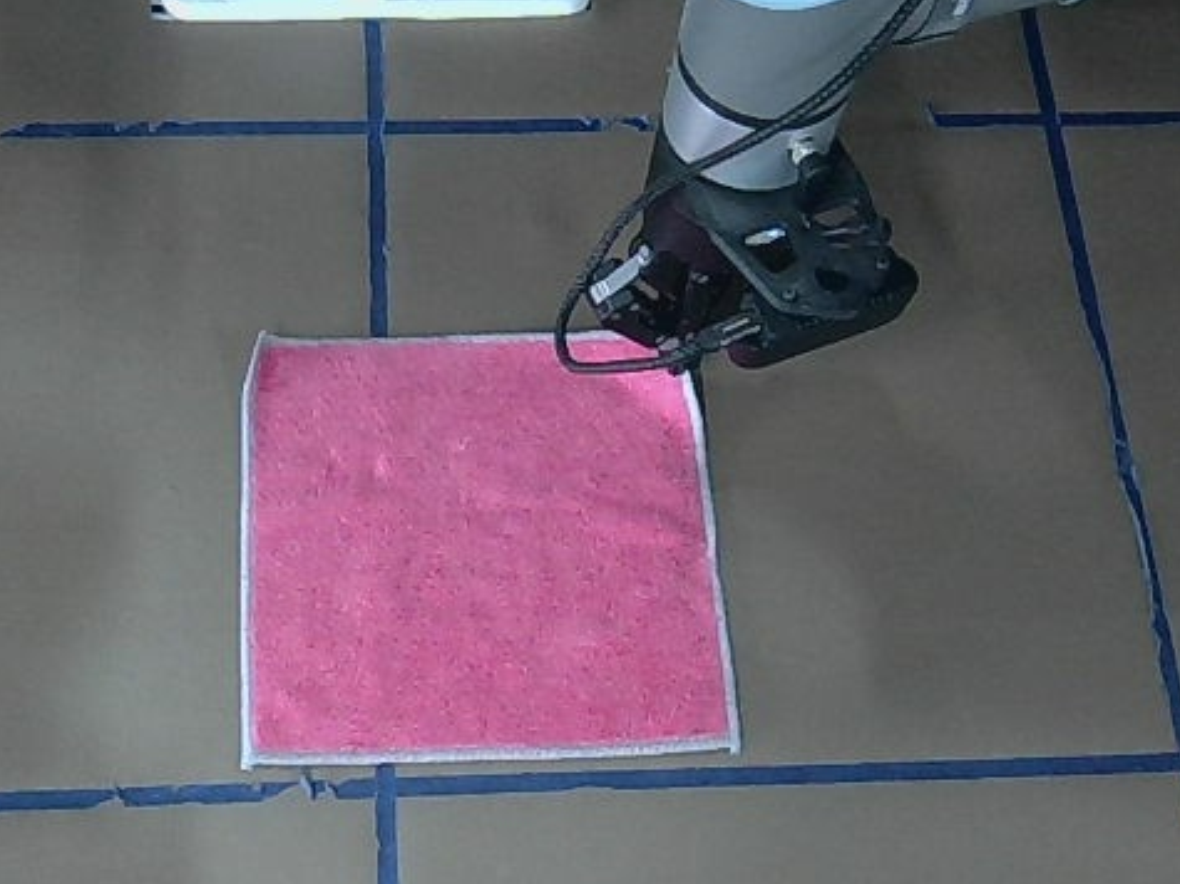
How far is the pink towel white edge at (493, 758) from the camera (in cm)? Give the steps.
True span ≈ 24.2 cm
Edges: (247, 768), (739, 748)
Span in pixels = √((739 − 247)² + (768 − 748)²) = 492 px
Focal length ≈ 1710 px
Depth = focal length × true span ÷ span in pixels = 1710 × 24.2 ÷ 492 = 84.1 cm
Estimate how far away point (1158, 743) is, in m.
0.864
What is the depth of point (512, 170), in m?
0.990
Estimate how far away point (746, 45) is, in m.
0.662
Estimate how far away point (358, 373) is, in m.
0.924
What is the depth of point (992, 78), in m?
1.026
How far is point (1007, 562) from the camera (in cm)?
89.6
